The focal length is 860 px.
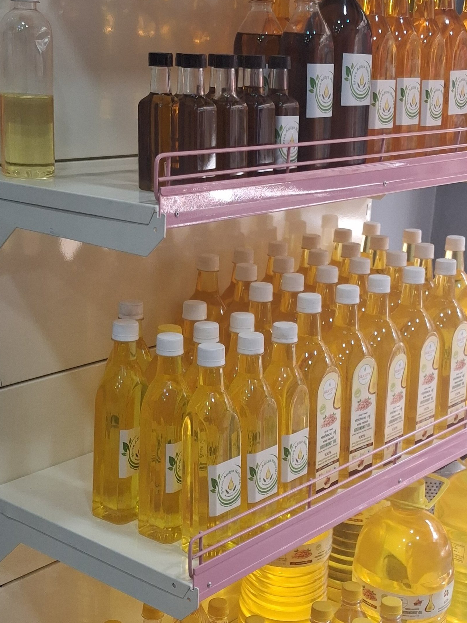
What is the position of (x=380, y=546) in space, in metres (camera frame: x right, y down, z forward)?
(0.30, 0.47, 1.72)

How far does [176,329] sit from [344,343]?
30 centimetres

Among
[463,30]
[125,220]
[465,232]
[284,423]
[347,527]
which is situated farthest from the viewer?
[465,232]

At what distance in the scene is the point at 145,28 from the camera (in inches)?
54.9

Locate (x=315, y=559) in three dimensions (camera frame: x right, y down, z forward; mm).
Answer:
(156, 473, 1628)

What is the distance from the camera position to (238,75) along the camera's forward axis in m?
1.24

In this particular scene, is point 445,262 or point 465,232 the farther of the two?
point 465,232

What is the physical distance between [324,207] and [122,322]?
75 cm

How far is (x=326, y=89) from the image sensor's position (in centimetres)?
127

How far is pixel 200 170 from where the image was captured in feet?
3.65

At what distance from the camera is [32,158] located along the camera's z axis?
47.0 inches

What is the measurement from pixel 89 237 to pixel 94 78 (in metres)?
0.37

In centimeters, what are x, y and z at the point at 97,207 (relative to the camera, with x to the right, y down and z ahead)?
(-17, -13, 106)

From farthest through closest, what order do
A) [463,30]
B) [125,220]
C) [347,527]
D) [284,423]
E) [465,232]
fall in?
[465,232] > [347,527] > [463,30] > [284,423] > [125,220]

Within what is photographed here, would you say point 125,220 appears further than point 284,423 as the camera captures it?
No

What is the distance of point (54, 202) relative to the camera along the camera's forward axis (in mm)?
1109

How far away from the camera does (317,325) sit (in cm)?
134

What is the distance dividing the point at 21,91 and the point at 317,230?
0.81 metres

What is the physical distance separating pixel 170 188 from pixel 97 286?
0.45 meters

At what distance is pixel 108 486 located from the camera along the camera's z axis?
1257 millimetres

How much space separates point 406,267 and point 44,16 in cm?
74

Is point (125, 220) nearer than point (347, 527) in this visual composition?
Yes

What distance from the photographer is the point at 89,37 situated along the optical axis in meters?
1.32
